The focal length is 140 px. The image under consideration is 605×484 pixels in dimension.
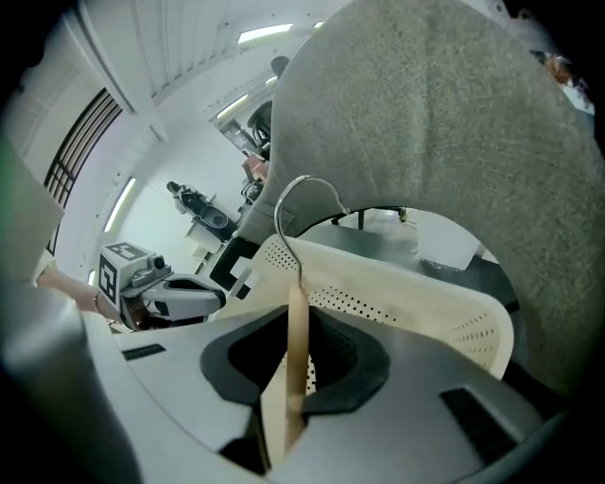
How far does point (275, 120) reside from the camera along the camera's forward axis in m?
0.193

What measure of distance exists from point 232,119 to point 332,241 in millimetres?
6463

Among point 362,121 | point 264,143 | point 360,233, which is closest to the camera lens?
point 362,121

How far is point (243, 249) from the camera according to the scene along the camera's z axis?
1.010 feet

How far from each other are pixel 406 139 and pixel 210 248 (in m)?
3.329

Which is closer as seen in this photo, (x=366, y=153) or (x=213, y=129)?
(x=366, y=153)

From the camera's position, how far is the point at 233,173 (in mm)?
2957

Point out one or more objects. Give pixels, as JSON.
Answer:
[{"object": "hook", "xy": [277, 214]}]

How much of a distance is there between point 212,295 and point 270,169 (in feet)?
0.737

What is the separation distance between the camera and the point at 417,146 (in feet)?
0.361

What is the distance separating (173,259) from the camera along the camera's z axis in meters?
2.491

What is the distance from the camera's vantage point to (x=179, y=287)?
6.75 inches

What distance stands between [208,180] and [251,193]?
1.138 m

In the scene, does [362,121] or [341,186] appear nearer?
[362,121]

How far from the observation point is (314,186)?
9.67 inches

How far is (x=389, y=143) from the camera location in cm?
13.3

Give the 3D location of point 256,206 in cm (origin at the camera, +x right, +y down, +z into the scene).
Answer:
(-9.0, -6.5, 27.8)

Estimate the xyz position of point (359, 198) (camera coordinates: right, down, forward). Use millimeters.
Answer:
(98, -68, 225)
